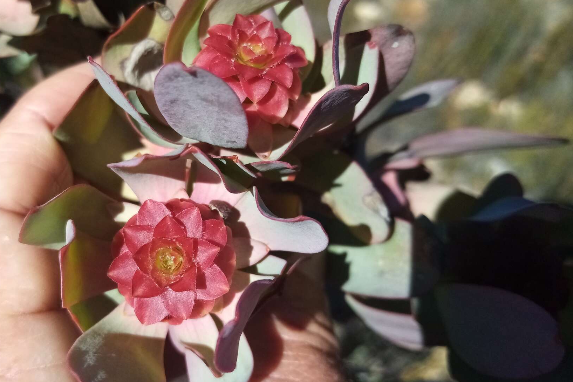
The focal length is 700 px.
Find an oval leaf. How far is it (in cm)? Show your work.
Position in the image: (499, 331)
Edges: (436, 297), (559, 361)
Apparent size = √((559 − 436)² + (361 − 297)²) = 139 px
Actual size ≈ 5.0 cm
Depth = focal length × actual size / apparent size = 700 × 5.0 / 139 = 25.2 cm
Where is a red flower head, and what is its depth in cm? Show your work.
Position in the image: (256, 65)
Edges: (220, 25), (289, 121)
Apparent size = √((289 − 220)² + (121 − 25)²) = 118 px
Actual size ≈ 3.6 cm
Depth = focal length × actual size / apparent size = 700 × 3.6 / 118 = 21.4 cm
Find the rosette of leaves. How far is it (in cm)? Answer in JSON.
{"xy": [166, 274], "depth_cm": 21.3}
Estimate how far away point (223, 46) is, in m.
0.21
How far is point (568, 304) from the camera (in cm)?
25.9
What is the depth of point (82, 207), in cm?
22.4
